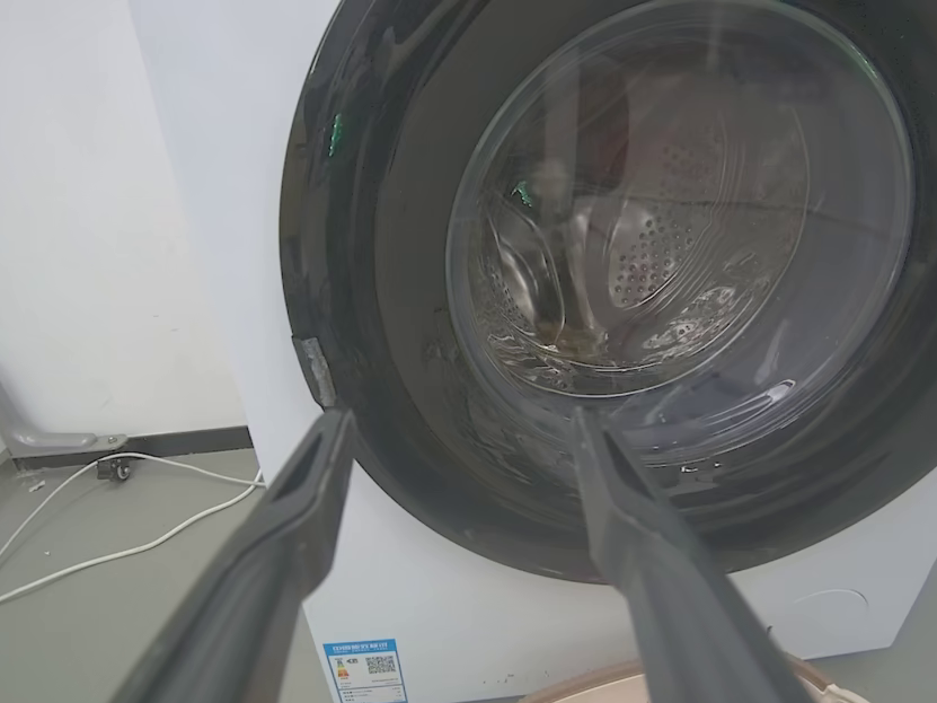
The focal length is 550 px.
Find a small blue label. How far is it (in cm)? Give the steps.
Position in the image: (365, 667)
Edges: (332, 678), (401, 671)
Span in the image = sqrt((401 - 332)^2 + (678 - 671)^2) = 69 px
Real span ≈ 7.1 cm
Depth = focal length * real span / span in the image = 550 * 7.1 / 69 = 56.6 cm
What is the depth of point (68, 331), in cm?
98.9
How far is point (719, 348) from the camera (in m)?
0.450
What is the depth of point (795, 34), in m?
0.301
